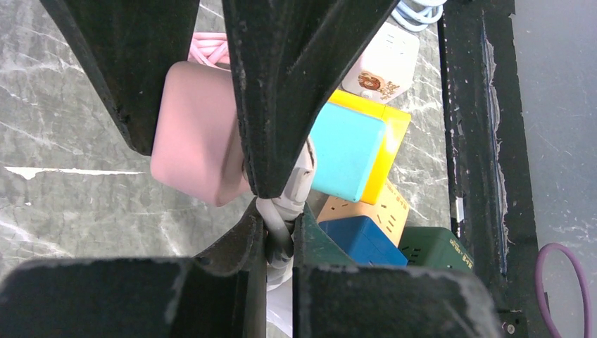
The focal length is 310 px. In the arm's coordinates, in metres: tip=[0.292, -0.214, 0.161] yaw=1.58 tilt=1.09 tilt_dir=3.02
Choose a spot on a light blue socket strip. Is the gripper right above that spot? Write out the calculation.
Light blue socket strip: pixel (347, 132)
Where the gripper would land: (285, 206)
Error right in the image ≈ 0.021 m
Error up in the image ≈ 0.031 m
Image right, in the arm's axes = (cos(yaw), sin(yaw)) = (cos(1.58), sin(1.58)) = (-0.009, 1.000)
Image up, in the arm's axes = (-sin(yaw), cos(yaw)) = (-1.000, -0.009)
Move = error right × image right + error up × image up = 0.021 × (-0.009, 1.000) + 0.031 × (-1.000, -0.009) = (-0.031, 0.021) m
Target = tip + move = (0.292, -0.214) + (-0.031, 0.021) = (0.261, -0.193) m
Length of the move = √((-0.031)² + 0.021²) = 0.037 m
Lined up (within 0.02 m)? 0.037 ≥ 0.02, so no
